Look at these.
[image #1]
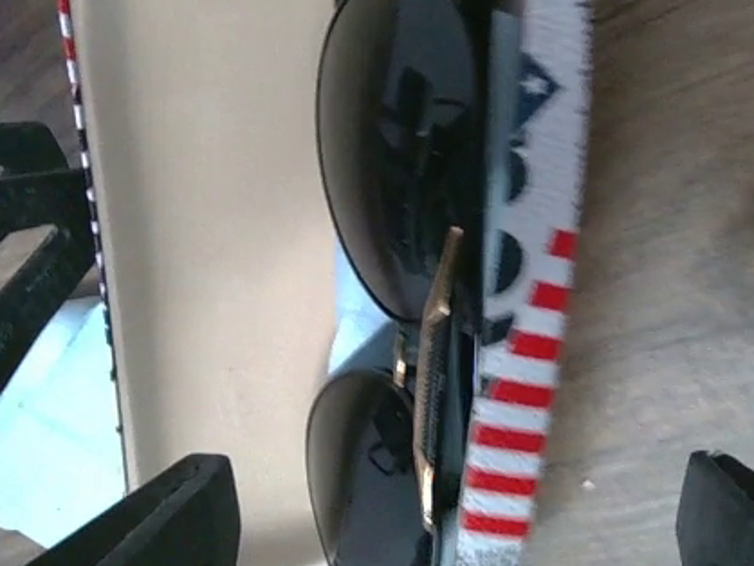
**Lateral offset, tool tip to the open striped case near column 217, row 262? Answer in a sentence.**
To line the gripper up with the open striped case near column 217, row 262, it needs to move 5.4 cm to the left.

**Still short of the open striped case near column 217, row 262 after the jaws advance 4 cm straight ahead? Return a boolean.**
True

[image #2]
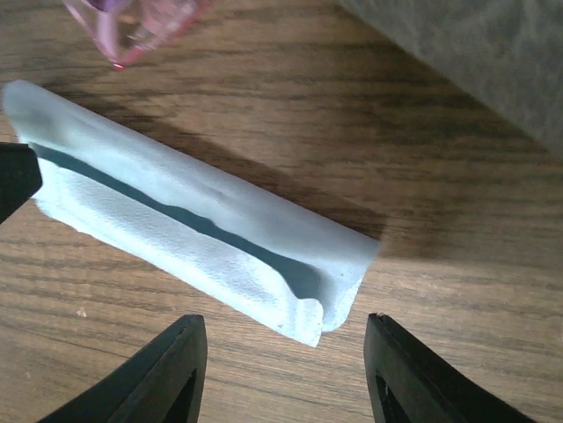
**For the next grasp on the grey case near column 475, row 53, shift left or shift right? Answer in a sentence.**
Relative to the gripper, the grey case near column 475, row 53 is on the right.

